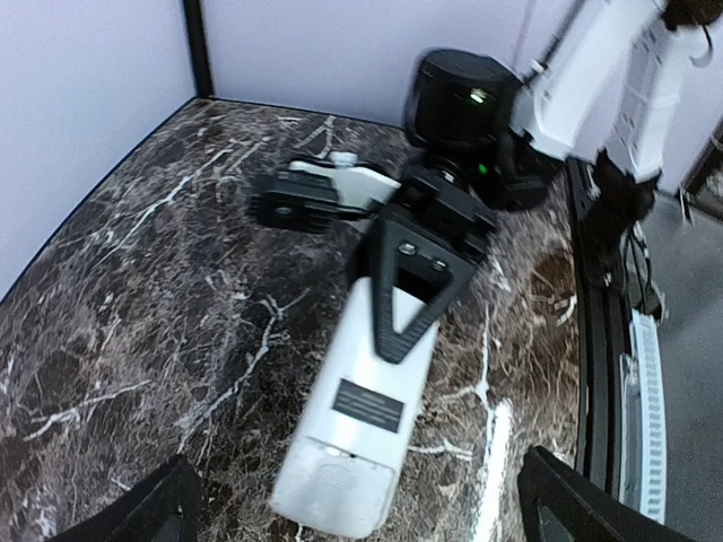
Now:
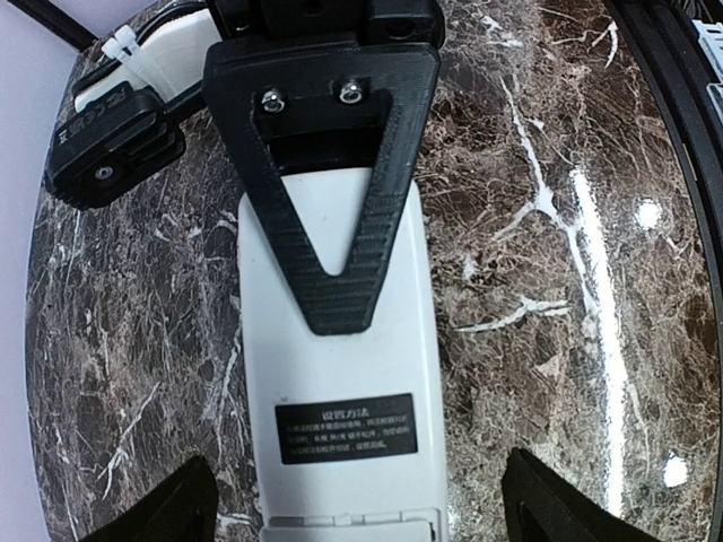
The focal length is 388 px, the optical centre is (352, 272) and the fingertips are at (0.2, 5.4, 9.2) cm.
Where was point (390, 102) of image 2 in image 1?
[449, 279]
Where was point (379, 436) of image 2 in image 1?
[383, 416]
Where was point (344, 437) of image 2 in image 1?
[366, 409]
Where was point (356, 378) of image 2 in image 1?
[383, 384]
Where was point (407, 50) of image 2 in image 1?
[467, 261]
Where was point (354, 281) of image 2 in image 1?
[404, 339]
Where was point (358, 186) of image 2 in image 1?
[417, 306]
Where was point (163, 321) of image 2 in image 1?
[180, 340]
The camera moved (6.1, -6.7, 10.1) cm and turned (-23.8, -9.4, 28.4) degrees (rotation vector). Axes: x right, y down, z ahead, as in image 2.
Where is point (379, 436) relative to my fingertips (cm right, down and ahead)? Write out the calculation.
In image 1: (383, 416)
Lens distortion: small
Corrected for the turn = (383, 416) rotated by (23.8, 9.4, -28.4) degrees = (469, 210)
Shift in y = 210 - 436 = -226 px
Pixels from centre = 210 - 272 = -62 px
Depth = (focal length * move down - pixels from centre * move ahead) / shift = (388 * (-6.7) - (-62) * 10.1) / (-226) = (-2599.6 - (-626.2)) / (-226) = -1973.4 / (-226) = 8.7 cm
Right of the camera ≈ 0.6 cm
Down from the camera ≈ 3.9 cm
From the fingertips = (right, down, depth) - fingertips = (0.6, 3.9, 8.7) - (0.2, 5.4, 9.2) = (0.4, -1.5, -0.5) cm
Is that point where the fingertips would close? maybe
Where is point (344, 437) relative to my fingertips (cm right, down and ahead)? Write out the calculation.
In image 1: (366, 409)
Lens distortion: small
Corrected for the turn = (366, 409) rotated by (23.8, 9.4, -28.4) degrees = (451, 212)
Shift in y = 212 - 437 = -225 px
Pixels from centre = 212 - 272 = -60 px
Depth = (focal length * move down - pixels from centre * move ahead) / shift = (388 * (-6.7) - (-60) * 10.1) / (-225) = (-2599.6 - (-606)) / (-225) = -1993.6 / (-225) = 8.9 cm
Right of the camera ≈ -0.2 cm
Down from the camera ≈ 4.0 cm
From the fingertips = (right, down, depth) - fingertips = (-0.2, 4.0, 8.9) - (0.2, 5.4, 9.2) = (-0.4, -1.4, -0.3) cm
Is that point where the fingertips would close? maybe
